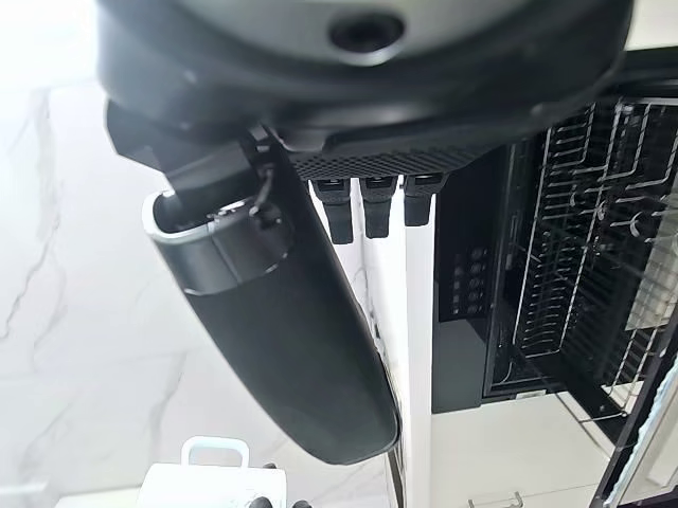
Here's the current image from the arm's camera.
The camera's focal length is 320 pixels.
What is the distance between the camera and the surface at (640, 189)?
That's 43.2 centimeters.
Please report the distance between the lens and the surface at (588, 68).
The surface at (588, 68) sits about 4.7 centimeters away.
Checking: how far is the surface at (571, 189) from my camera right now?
That's 43.4 centimeters.
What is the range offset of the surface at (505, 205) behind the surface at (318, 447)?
Looks like 34.0 centimeters.
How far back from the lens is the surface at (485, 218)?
I'd estimate 44.0 centimeters.
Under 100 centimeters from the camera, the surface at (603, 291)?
yes
